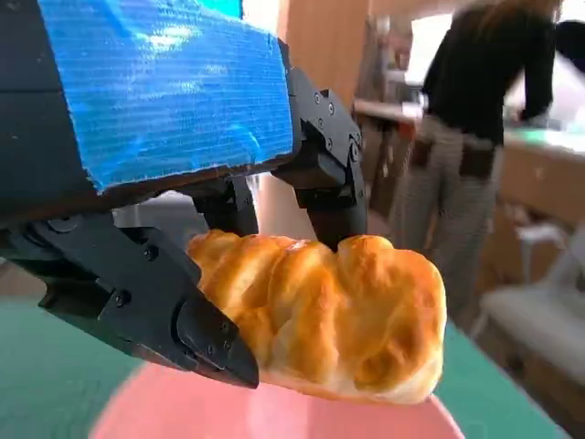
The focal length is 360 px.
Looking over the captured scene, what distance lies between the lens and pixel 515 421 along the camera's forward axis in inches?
13.06

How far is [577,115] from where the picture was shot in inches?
70.33

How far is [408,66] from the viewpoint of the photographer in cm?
266.6

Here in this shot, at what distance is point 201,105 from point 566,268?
156.8 centimetres

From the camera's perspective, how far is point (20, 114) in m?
0.048

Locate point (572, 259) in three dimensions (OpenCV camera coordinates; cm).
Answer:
(99.0, 13.2, 124.8)

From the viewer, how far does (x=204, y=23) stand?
67 mm

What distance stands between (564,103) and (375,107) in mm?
1272

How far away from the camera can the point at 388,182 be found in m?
2.727

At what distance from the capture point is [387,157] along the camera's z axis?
275.0 cm

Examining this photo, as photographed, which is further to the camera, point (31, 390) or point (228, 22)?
point (31, 390)

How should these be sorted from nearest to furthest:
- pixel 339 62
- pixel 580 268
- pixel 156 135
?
pixel 156 135 < pixel 580 268 < pixel 339 62

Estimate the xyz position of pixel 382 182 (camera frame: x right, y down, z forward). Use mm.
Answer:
(707, -305, 2782)

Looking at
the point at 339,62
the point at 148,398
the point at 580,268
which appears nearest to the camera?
the point at 148,398

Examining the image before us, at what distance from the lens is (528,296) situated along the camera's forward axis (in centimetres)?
113.0

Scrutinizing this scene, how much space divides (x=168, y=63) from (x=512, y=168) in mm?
1901

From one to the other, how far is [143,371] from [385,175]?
107.01 inches

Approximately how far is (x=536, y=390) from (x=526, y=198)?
0.796 meters

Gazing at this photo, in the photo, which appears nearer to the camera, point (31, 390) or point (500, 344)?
point (31, 390)

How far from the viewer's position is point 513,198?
64.32 inches

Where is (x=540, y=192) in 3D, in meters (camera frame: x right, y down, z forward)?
(1.080, -0.127, 1.538)

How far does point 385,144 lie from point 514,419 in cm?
261.8
